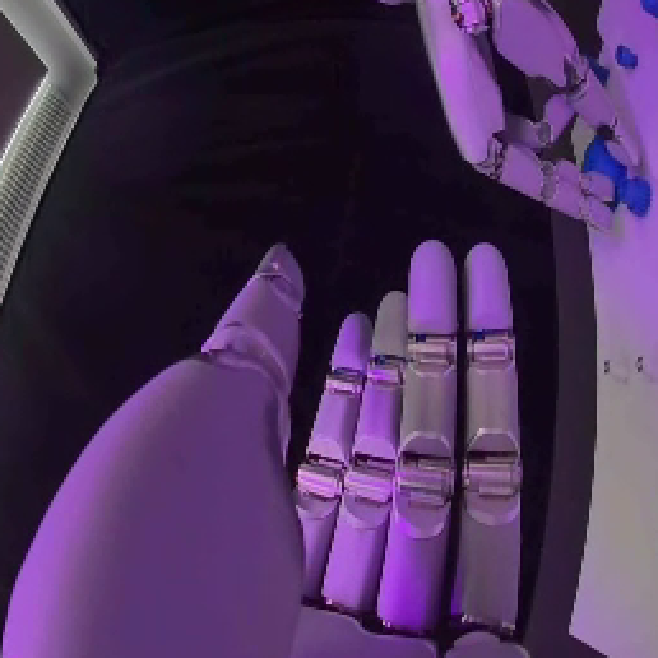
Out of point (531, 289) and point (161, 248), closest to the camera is point (531, 289).
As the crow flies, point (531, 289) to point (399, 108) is 0.441 metres.
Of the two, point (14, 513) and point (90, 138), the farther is point (90, 138).
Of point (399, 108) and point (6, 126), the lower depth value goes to point (399, 108).
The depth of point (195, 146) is 0.899 metres.
